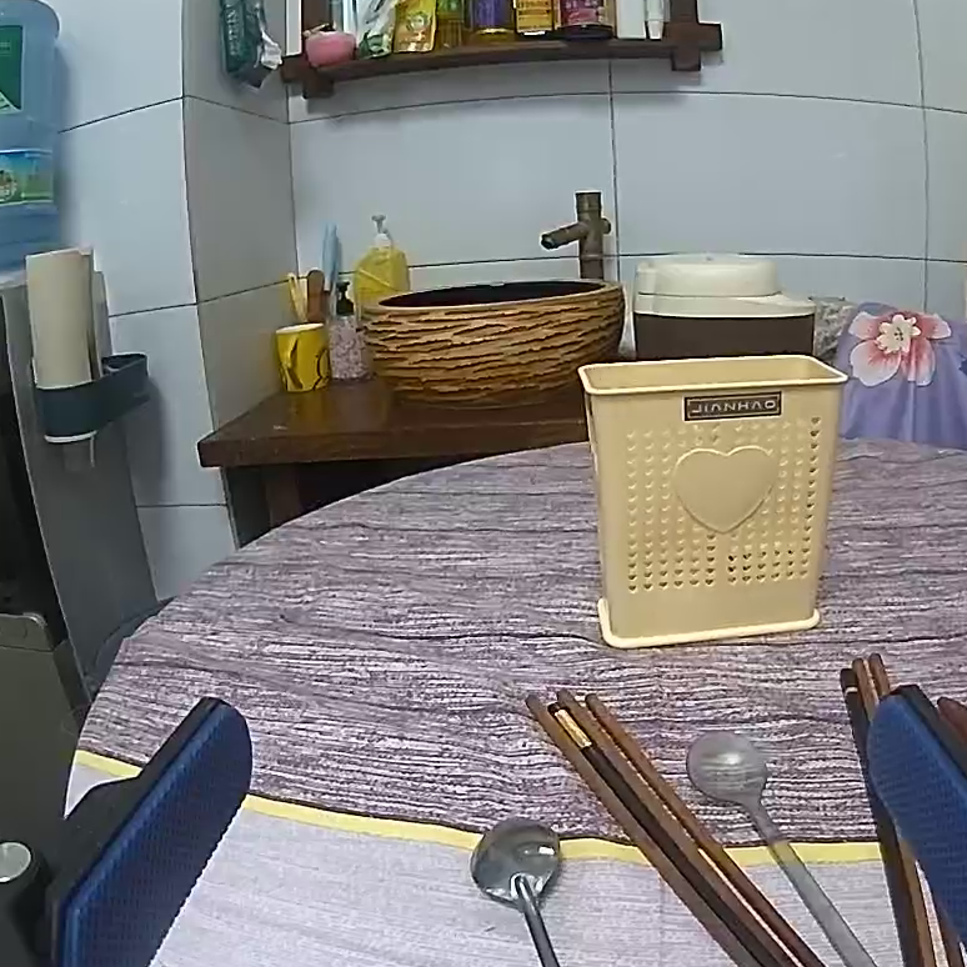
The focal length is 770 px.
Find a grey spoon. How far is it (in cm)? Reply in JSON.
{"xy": [514, 861], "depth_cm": 28.4}
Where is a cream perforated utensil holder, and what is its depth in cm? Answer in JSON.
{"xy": [716, 455], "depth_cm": 40.3}
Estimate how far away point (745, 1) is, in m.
1.168
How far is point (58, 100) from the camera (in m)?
0.848
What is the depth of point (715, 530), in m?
0.421
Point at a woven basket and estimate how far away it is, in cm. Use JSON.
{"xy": [486, 341], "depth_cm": 95.2}
